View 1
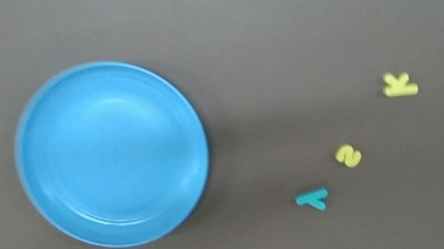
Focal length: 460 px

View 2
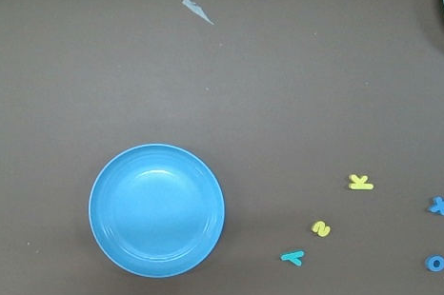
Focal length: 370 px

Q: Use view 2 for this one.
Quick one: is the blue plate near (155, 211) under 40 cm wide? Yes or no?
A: yes
